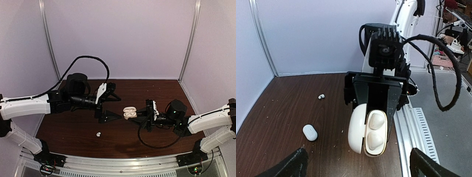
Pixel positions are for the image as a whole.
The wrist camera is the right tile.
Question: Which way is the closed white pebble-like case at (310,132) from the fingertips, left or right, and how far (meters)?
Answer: Roughly 0.160 meters left.

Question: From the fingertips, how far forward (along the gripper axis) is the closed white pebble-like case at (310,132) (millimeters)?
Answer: Estimated 227 millimeters.

